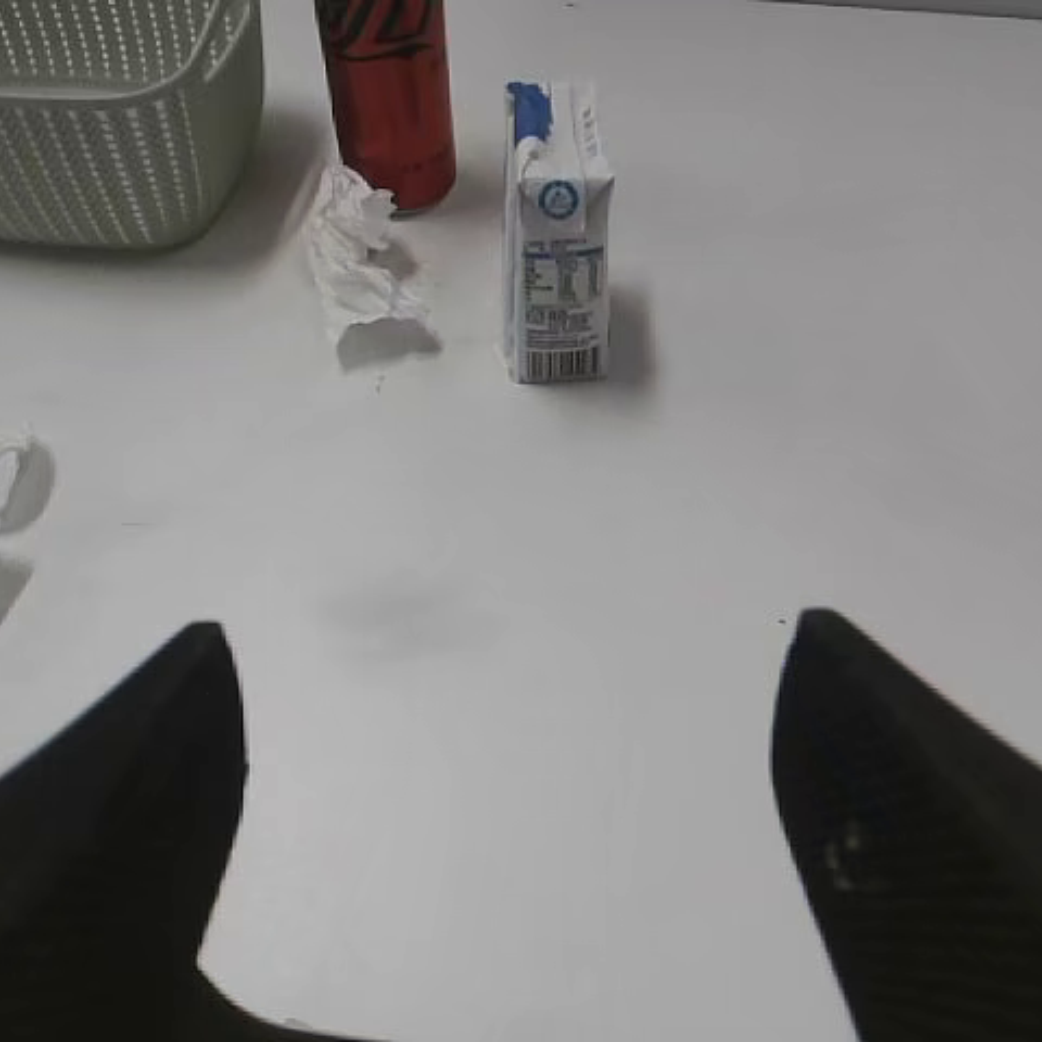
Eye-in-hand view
### To push the tissue @ [350, 222] away from the milk @ [556, 163], should I put my hand on the right or left side of the tissue @ [350, 222], as seen from the camera?
A) right
B) left
A)

### Suppose the robot wants the tissue @ [350, 222] dead centre in its view. Should it rotate the camera right or left?
A) right
B) left
B)

